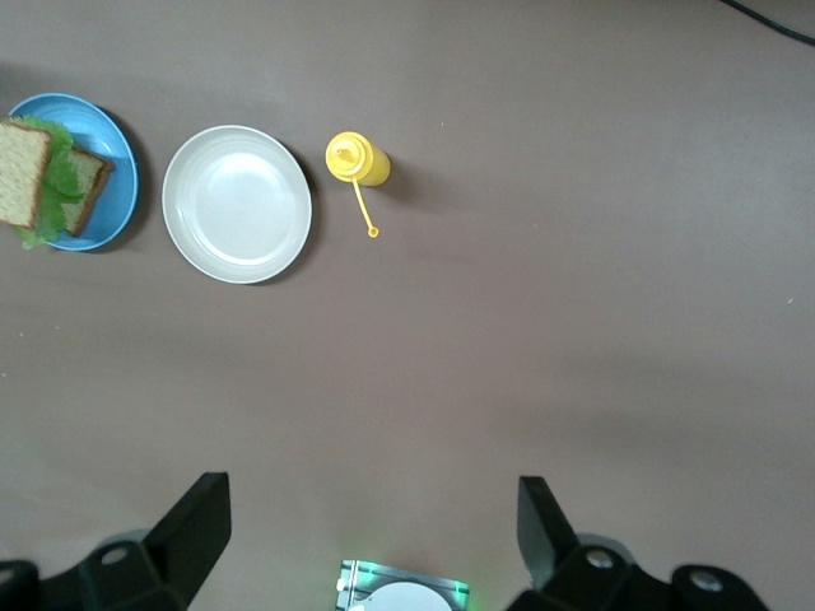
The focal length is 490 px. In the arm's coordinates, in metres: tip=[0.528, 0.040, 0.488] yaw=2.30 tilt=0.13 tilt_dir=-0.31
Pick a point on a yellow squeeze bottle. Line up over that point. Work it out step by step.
Yellow squeeze bottle: at (354, 162)
Going straight down, the gripper lands at: (440, 285)
Error right in the image ≈ -0.076 m
Error up in the image ≈ 0.142 m
Image right, in the arm's axes = (cos(yaw), sin(yaw)) = (cos(2.30), sin(2.30)) = (-0.666, 0.746)
Image up, in the arm's axes = (-sin(yaw), cos(yaw)) = (-0.746, -0.666)
Move = error right · image right + error up · image up = -0.076 · (-0.666, 0.746) + 0.142 · (-0.746, -0.666) = (-0.055, -0.151) m
Target = tip + move = (0.528, 0.040) + (-0.055, -0.151) = (0.473, -0.111) m
Length of the move = √((-0.055)² + (-0.151)²) = 0.161 m
Lined up before the move (within 0.02 m)? 0.161 ≥ 0.02, so no
